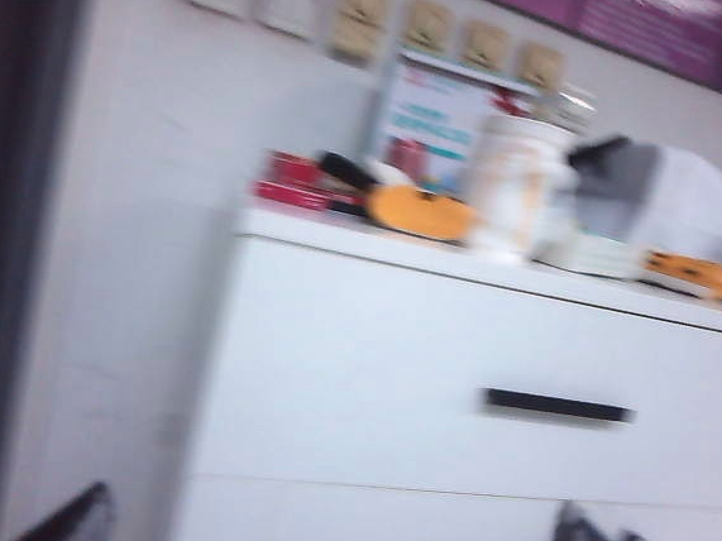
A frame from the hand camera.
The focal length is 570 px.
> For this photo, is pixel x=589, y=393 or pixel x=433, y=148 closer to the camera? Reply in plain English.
Comparing pixel x=589, y=393 and pixel x=433, y=148, the smaller distance from the camera belongs to pixel x=589, y=393.
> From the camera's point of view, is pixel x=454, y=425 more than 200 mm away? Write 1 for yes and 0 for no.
1
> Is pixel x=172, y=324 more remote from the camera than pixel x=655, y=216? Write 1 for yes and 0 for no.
1
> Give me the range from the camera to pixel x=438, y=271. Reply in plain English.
The distance between the camera and pixel x=438, y=271 comes out to 465 mm.
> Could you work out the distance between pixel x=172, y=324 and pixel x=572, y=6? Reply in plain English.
Taking depth into account, pixel x=172, y=324 and pixel x=572, y=6 are 977 mm apart.
